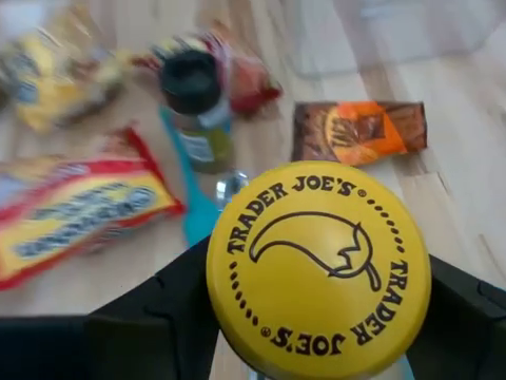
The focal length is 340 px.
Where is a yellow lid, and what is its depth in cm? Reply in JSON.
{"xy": [252, 316], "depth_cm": 7.0}
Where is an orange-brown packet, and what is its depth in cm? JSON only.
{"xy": [359, 129], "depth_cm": 32.8}
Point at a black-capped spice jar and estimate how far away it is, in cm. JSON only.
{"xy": [195, 100], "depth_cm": 23.6}
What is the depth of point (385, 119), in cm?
31.5
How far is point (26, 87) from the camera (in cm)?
31.9
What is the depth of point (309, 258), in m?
0.07
